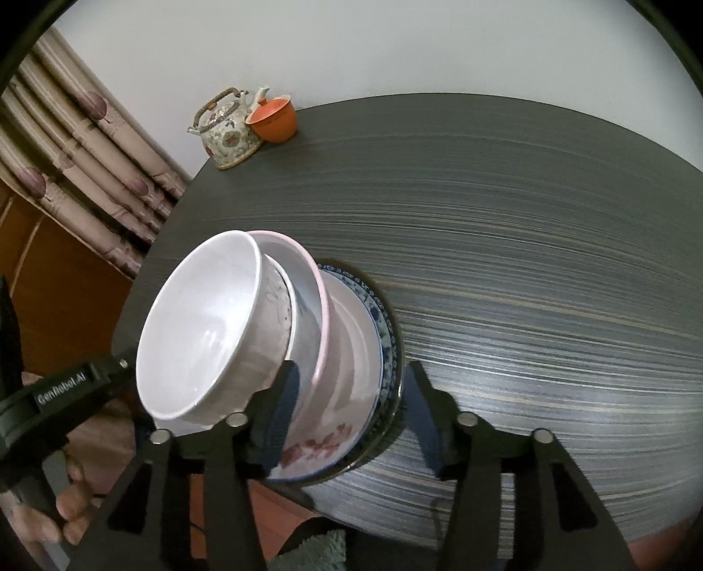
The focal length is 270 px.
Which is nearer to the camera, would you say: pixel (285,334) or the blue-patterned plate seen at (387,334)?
pixel (285,334)
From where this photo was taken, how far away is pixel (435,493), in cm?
15.3
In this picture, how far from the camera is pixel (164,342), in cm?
15.0
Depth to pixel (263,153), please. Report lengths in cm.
42.3
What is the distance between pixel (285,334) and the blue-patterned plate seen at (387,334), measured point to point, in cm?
7.9
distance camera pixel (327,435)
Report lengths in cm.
16.8
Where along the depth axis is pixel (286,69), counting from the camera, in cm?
37.3
